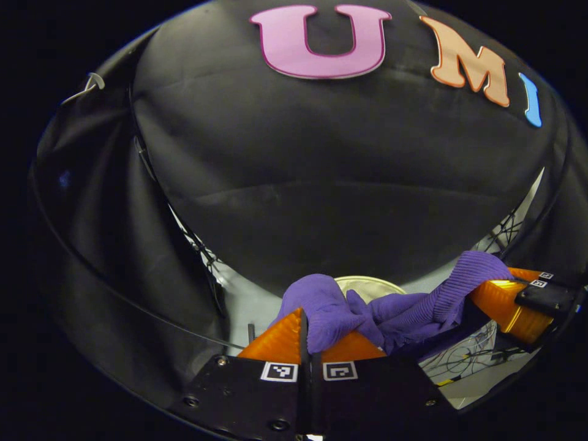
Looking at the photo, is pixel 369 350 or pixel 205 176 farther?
pixel 205 176

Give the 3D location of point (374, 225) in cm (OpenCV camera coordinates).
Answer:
(22.2, 1.4, 50.8)

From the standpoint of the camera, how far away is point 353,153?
0.393 m

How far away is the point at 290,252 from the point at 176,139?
0.479m

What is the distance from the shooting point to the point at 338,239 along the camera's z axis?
54.8 centimetres

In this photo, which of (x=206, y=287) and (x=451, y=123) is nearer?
(x=451, y=123)

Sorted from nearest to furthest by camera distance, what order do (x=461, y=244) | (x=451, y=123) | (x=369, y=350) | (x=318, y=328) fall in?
(x=369, y=350)
(x=318, y=328)
(x=451, y=123)
(x=461, y=244)

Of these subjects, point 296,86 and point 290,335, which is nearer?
point 290,335

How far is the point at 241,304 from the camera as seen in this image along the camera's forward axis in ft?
2.662

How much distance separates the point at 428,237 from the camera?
1.731 feet

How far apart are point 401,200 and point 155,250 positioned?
0.690m

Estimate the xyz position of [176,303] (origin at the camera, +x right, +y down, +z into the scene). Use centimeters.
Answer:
(-37.0, 28.3, 47.2)

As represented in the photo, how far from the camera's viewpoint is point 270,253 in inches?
23.41

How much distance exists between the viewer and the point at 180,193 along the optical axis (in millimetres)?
461

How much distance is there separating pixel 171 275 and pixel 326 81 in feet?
2.245

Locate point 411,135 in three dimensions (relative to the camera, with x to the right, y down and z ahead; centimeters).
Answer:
(25.8, -22.1, 34.1)

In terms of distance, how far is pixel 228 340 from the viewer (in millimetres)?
655

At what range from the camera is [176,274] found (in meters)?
0.499

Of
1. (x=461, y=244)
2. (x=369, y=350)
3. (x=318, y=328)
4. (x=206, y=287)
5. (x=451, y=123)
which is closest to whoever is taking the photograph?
(x=369, y=350)

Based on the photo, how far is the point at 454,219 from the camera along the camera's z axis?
45.4 cm

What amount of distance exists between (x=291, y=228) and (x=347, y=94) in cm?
40.1

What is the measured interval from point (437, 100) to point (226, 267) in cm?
113.3

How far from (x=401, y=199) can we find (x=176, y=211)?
2.057 ft
